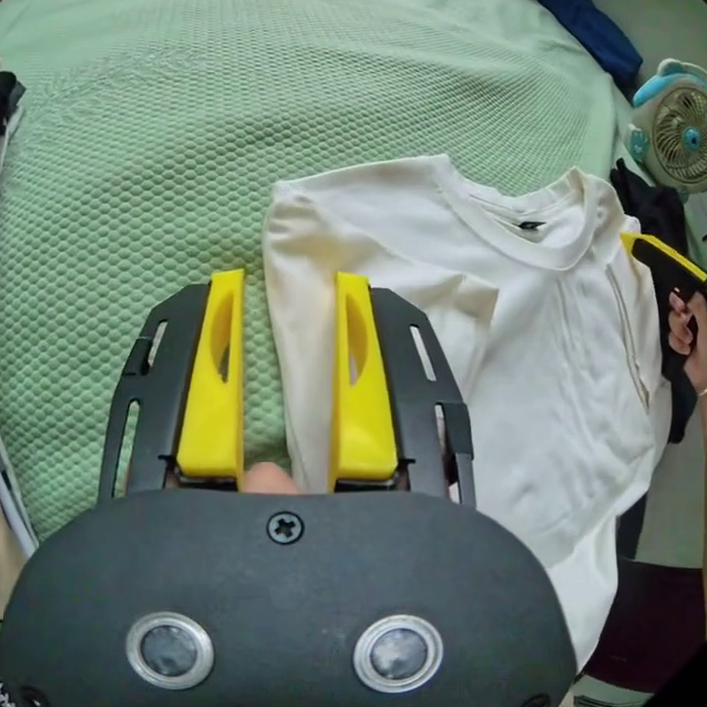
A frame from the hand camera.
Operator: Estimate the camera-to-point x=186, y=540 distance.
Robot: Point x=186, y=540 sits 1.8 in from the camera.
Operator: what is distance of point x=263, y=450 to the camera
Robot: The depth of point x=263, y=450 is 6.3 in.
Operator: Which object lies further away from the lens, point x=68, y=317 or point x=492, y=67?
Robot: Seen from the camera, of point x=68, y=317 and point x=492, y=67 the further one is point x=492, y=67.
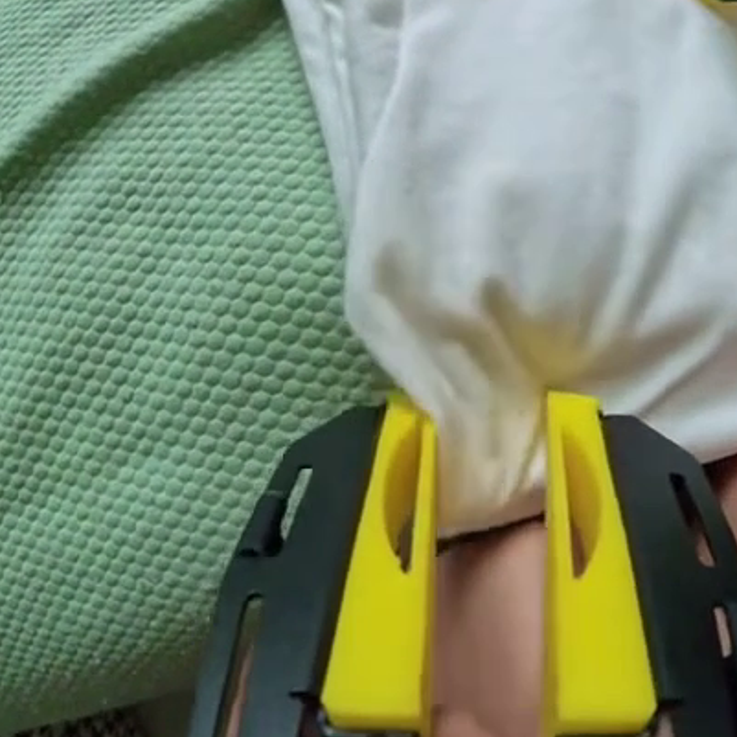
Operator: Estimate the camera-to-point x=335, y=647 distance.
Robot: Point x=335, y=647 sits 2.7 in from the camera.
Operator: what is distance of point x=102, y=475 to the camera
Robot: The depth of point x=102, y=475 is 7.6 in.
